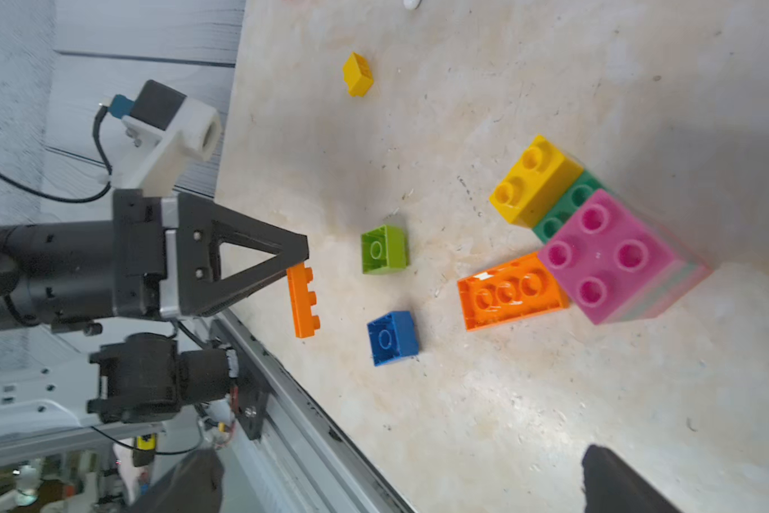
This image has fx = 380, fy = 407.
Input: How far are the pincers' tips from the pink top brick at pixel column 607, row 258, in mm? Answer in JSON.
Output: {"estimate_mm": 86}
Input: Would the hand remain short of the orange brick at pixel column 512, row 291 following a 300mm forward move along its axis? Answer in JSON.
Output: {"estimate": false}
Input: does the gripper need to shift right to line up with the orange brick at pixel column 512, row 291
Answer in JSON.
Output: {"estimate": true}
